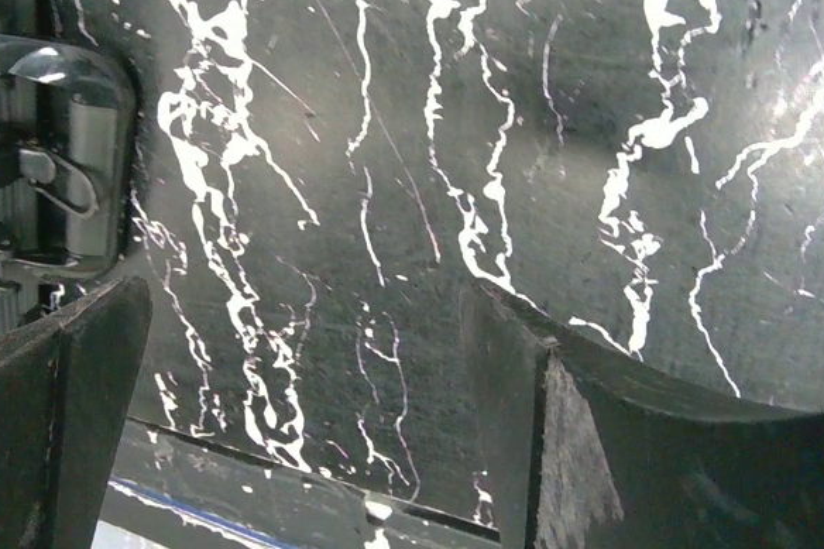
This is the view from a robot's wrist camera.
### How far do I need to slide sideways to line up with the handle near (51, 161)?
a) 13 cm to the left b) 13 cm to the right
a) 13 cm to the left

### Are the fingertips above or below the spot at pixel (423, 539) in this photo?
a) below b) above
b) above

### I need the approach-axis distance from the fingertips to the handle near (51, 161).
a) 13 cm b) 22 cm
a) 13 cm

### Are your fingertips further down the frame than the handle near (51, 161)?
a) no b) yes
b) yes

